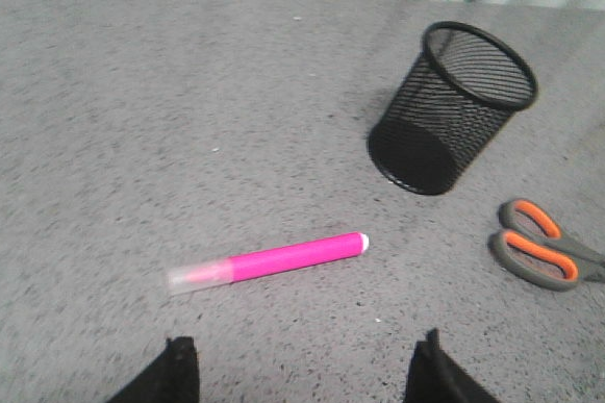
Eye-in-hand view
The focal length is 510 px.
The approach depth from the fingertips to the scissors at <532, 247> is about 259 mm.
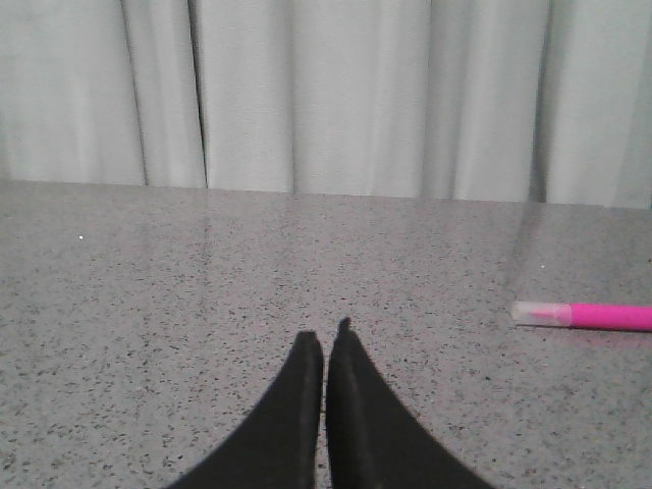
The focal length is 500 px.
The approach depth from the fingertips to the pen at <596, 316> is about 192 mm.
